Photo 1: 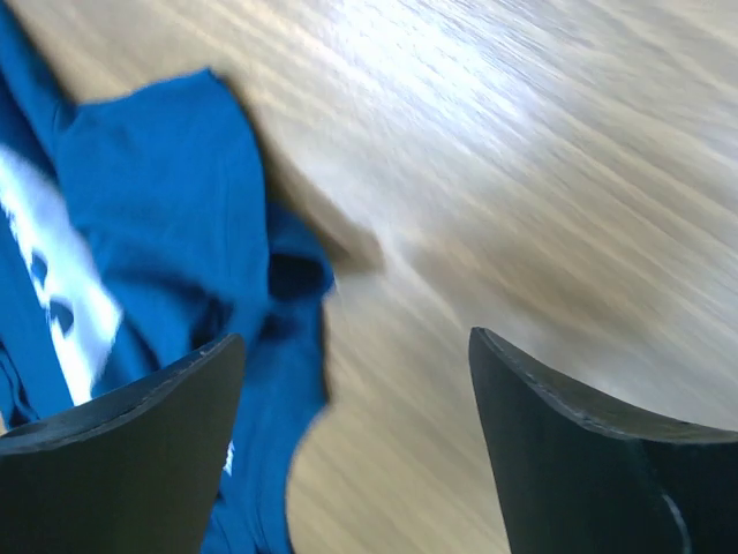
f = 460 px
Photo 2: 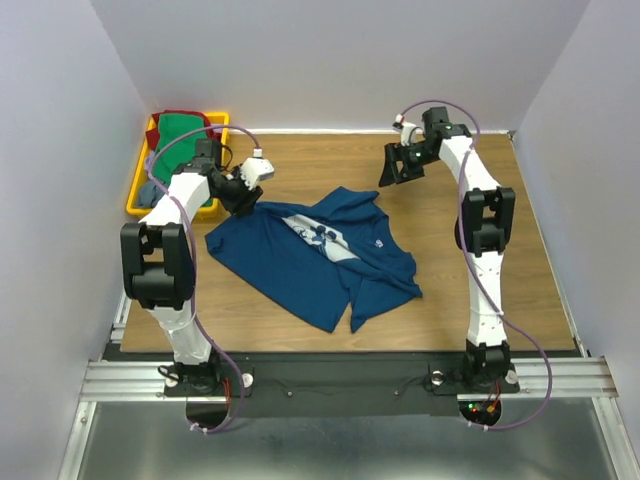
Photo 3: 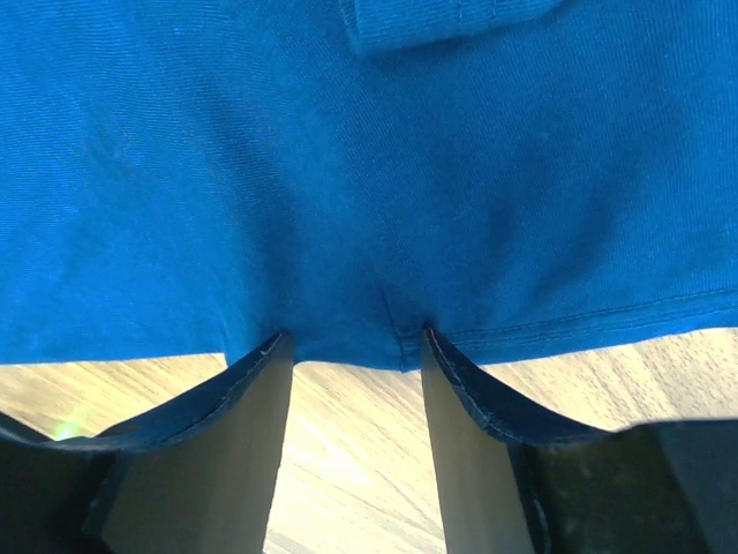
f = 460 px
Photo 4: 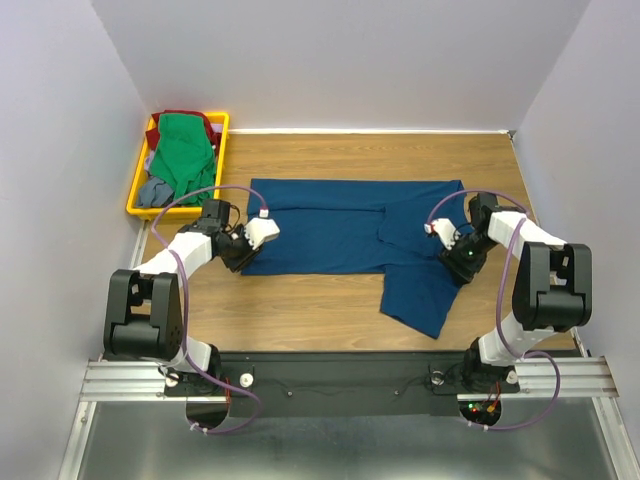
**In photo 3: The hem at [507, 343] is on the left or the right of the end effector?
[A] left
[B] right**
B

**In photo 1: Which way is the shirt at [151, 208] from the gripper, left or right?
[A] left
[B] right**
A

